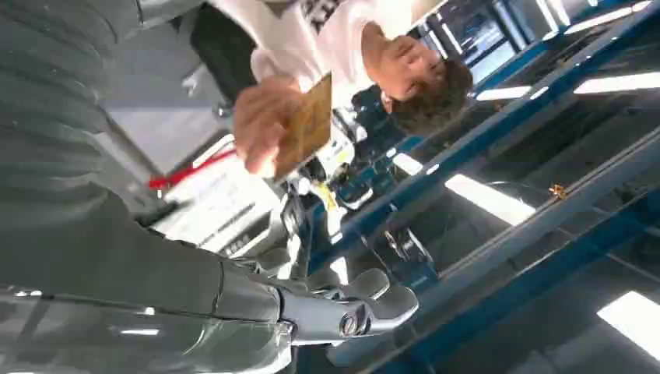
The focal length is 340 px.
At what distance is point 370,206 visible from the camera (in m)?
4.243

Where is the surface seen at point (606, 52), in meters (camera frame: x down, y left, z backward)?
(-1.529, -3.078, -3.719)

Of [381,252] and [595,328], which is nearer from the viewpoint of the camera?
[595,328]

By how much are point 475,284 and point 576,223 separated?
2.565 feet

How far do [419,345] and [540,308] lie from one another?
2.465 ft

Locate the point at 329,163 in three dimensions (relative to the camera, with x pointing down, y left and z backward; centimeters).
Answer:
(-16.4, 0.8, -210.7)

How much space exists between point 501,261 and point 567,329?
57.6 centimetres

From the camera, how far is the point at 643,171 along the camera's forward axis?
83.81 inches

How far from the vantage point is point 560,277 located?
1956mm

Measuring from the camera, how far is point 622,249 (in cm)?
185.7

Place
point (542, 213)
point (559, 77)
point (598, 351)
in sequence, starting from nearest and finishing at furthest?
point (598, 351) → point (542, 213) → point (559, 77)

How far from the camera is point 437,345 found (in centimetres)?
215.6

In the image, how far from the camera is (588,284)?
185.7 centimetres

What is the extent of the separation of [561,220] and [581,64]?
2.587m

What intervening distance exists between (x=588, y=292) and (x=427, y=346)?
0.968 metres

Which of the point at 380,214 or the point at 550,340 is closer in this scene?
the point at 550,340

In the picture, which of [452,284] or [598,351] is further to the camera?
[452,284]

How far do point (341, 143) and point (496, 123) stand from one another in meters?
2.670

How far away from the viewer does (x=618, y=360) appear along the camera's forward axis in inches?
60.72

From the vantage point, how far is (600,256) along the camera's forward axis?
1909 mm

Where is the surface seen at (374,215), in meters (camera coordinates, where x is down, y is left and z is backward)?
(0.325, -0.551, -4.244)

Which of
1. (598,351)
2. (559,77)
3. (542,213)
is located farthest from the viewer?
(559,77)

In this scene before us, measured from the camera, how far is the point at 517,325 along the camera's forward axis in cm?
196.3
